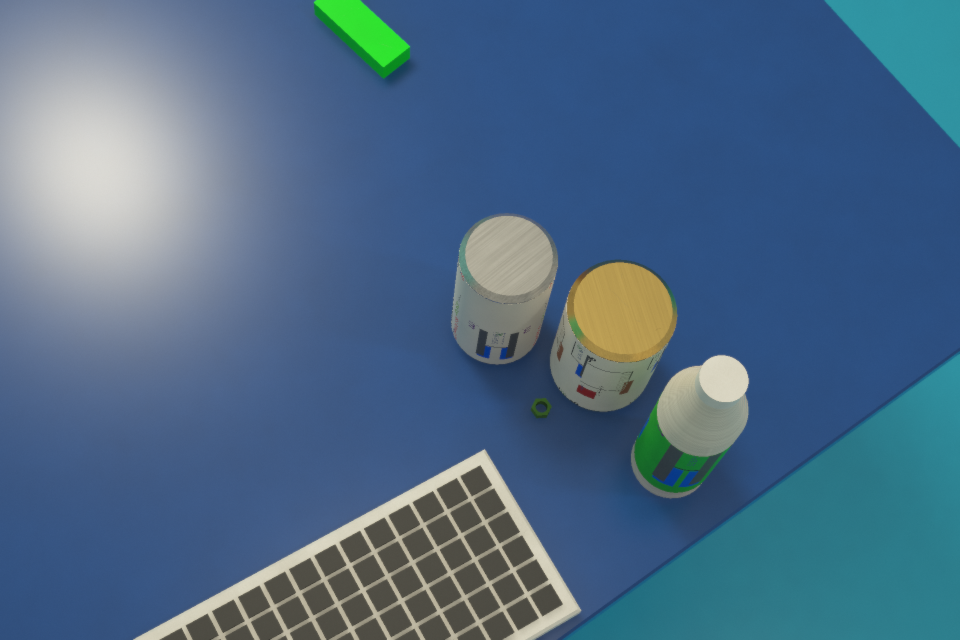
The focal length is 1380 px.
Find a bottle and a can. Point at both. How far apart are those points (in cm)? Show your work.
Bottle: at (691, 427), depth ≈ 86.2 cm
Can: at (502, 287), depth ≈ 90.2 cm
Difference across the image ≈ 14.7 cm
Depth difference = 90.2 - 86.2 = 4.0 cm
Distance = √(difference across the image² + depth difference²) = √(14.7² + 4.0²) = 15.2 cm
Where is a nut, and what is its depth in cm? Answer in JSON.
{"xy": [545, 404], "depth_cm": 99.8}
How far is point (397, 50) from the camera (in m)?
1.089
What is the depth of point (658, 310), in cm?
91.6
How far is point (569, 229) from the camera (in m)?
1.057
